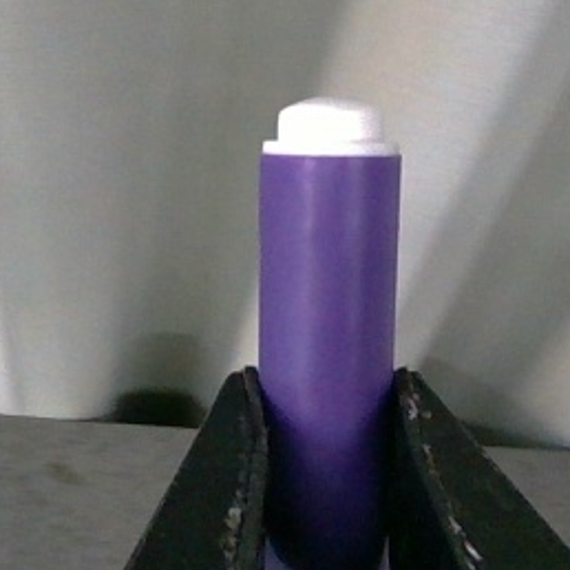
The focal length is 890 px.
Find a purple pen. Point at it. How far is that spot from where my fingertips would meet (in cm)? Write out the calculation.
Where the fingertips would meet: pixel (311, 407), depth ≈ 10.2 cm
Purple pen: pixel (328, 164), depth ≈ 8.8 cm
Ahead = object depth - fingertip depth = 8.8 - 10.2 = -1.4 cm
Right of the fingertips ≈ 0.1 cm
Down from the fingertips ≈ -2.7 cm
Distance = √(ahead² + right² + down²) = √((-1.4)² + 0.1² + (-2.7)²) = 3.0 cm
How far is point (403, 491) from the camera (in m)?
0.084
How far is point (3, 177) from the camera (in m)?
0.269
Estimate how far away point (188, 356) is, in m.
0.415
